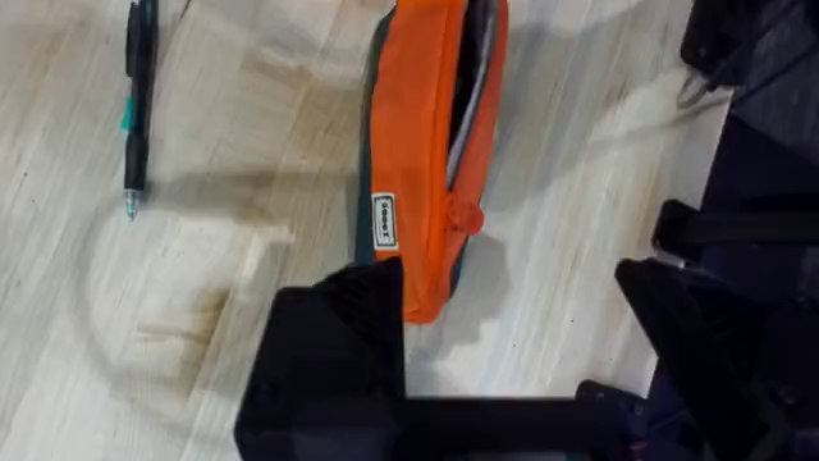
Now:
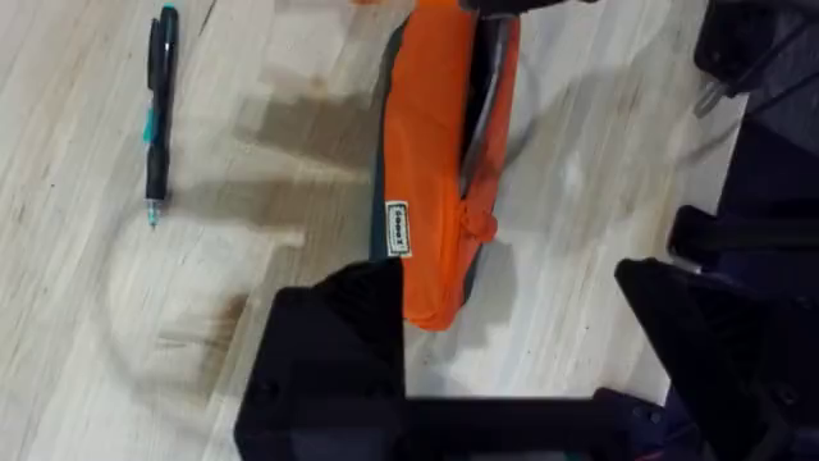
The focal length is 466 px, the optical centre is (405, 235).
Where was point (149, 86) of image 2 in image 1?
[127, 73]
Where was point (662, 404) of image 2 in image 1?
[644, 395]
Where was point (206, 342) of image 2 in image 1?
[187, 336]
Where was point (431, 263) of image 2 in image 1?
[417, 256]
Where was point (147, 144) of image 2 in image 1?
[126, 132]
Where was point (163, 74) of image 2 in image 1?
[141, 61]
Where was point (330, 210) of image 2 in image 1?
[315, 202]
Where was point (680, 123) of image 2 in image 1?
[664, 117]
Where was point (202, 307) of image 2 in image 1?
[183, 301]
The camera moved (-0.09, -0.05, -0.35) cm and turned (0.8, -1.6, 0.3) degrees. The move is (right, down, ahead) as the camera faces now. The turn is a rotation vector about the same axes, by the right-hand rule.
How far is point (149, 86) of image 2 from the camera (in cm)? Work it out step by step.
Same point in image 1: (127, 73)
Lens distortion: small
With the camera's turn undone = (127, 73) rotated by (-0.8, 1.6, -0.3) degrees = (145, 84)
Disparity in x = 145 - 149 = -4 px, too small to triangulate
Depth by eye ≈ 30.5 cm
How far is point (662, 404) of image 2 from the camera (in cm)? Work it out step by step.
Same point in image 1: (644, 395)
Lens distortion: small
With the camera's turn undone = (644, 395) rotated by (-0.8, 1.6, -0.3) degrees = (663, 403)
Disparity in x = 663 - 662 = 1 px, too small to triangulate
Depth by eye ≈ 40.4 cm
